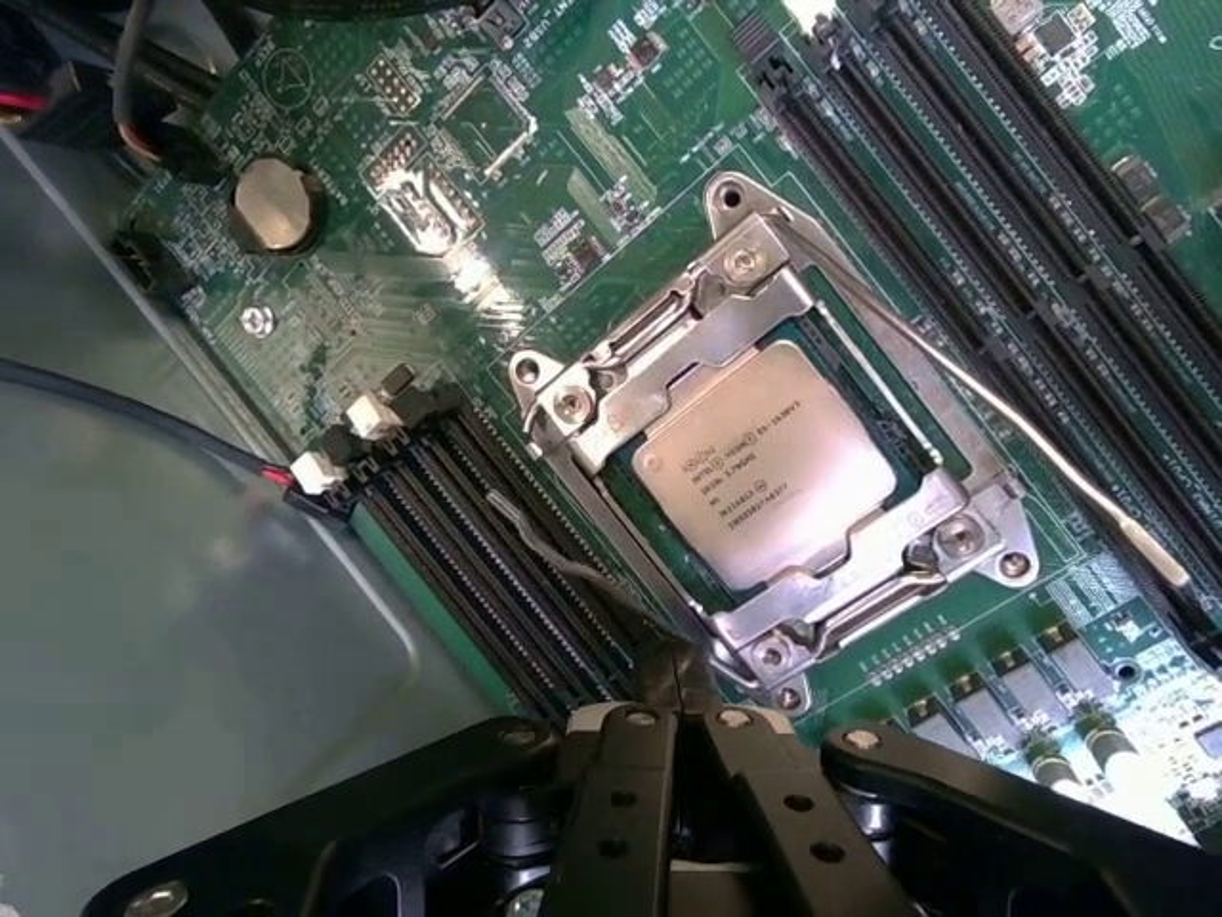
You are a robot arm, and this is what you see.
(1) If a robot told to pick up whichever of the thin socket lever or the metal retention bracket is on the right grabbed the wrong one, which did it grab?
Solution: the metal retention bracket
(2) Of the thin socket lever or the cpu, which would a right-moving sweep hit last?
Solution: the thin socket lever
